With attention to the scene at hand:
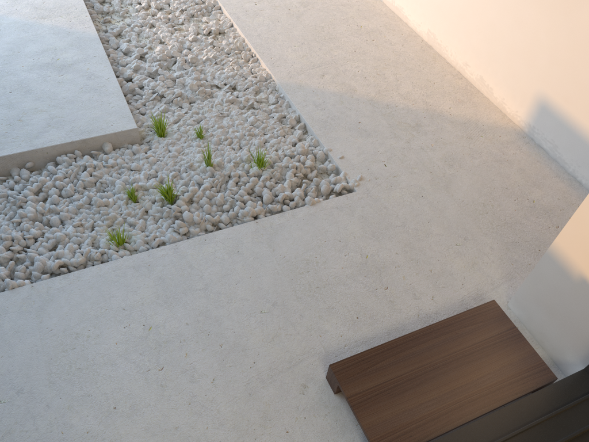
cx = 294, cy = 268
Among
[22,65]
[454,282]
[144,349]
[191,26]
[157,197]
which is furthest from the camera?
[191,26]

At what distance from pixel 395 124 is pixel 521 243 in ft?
3.03

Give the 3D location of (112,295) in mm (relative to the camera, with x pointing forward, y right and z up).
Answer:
(1923, -689, -100)

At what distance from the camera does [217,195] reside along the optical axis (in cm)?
228

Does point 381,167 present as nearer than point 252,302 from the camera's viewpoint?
No

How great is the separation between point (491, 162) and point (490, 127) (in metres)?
0.29

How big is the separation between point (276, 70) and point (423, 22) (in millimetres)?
1044

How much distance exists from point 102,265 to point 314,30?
2122 mm

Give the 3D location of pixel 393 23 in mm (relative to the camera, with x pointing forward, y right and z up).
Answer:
(3349, 654, 1620)

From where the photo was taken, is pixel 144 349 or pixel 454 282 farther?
pixel 454 282

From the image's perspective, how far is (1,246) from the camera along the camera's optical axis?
201 cm

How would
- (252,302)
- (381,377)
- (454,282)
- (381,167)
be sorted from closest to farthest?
(381,377)
(252,302)
(454,282)
(381,167)

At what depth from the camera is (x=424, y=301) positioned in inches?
79.0

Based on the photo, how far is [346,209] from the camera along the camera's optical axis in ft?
7.50

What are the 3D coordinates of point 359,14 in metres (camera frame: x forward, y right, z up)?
(3.39, 0.43, 1.70)

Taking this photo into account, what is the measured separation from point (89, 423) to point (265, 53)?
7.55 feet

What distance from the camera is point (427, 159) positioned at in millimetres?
2533

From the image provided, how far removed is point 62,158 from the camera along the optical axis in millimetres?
2342

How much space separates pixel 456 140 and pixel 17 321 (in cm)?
219

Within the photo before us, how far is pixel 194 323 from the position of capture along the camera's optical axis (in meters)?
1.87

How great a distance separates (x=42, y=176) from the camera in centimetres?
228

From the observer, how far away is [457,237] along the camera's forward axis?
2228mm
